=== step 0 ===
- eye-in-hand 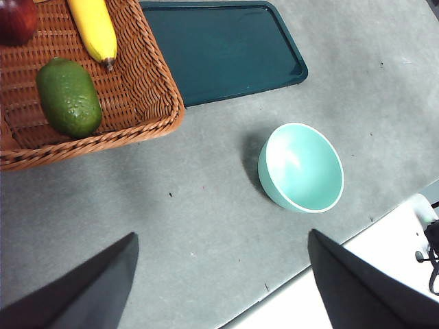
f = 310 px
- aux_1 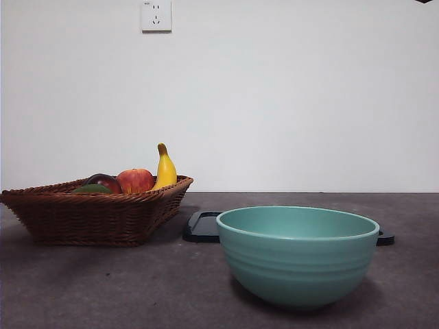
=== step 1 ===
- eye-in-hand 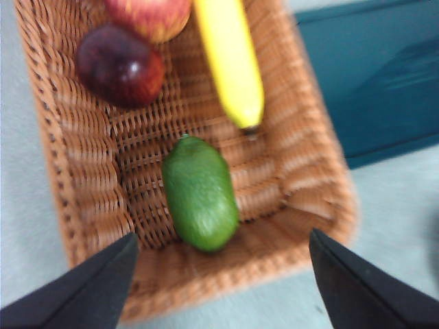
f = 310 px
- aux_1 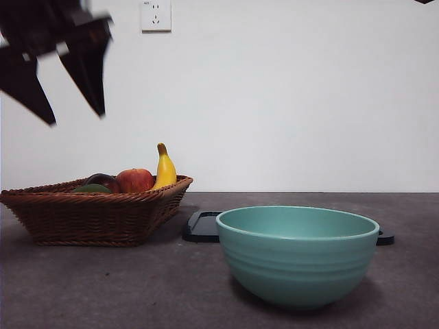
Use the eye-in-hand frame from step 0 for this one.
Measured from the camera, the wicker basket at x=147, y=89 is 357 mm away.
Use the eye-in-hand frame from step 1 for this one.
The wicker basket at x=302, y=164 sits 247 mm from the camera.
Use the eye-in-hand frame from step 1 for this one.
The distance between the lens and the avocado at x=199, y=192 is 211 mm.
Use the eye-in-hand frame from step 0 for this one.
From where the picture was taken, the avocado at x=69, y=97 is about 289 mm away.
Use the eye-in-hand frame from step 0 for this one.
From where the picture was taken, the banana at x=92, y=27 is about 342 mm away.
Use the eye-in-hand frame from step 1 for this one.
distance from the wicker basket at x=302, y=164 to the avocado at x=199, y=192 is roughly 89 mm
